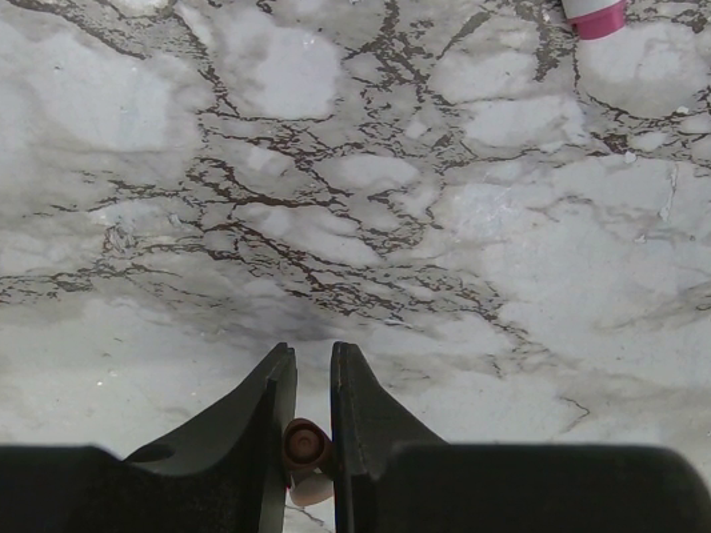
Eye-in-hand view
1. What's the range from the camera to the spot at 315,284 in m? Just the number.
0.151
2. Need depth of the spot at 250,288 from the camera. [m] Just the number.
0.149
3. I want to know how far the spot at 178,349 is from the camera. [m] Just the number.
0.153
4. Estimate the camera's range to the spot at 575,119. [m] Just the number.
0.143
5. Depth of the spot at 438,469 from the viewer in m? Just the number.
0.033
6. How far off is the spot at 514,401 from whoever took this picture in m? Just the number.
0.183
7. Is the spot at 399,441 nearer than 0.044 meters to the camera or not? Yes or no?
No
